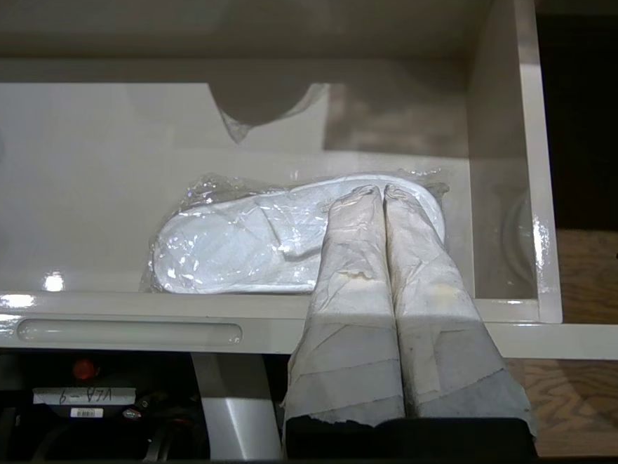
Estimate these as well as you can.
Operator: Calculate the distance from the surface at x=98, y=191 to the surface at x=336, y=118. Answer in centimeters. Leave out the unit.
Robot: 24.4
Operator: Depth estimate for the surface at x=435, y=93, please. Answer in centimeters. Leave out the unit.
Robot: 44.1
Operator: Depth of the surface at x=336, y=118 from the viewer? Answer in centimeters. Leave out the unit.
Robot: 45.0
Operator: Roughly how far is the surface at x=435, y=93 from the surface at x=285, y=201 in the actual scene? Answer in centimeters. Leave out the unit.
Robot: 18.7
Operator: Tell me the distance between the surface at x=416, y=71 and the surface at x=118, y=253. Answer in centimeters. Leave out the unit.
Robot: 34.1
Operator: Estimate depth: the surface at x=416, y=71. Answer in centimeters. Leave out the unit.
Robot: 44.9
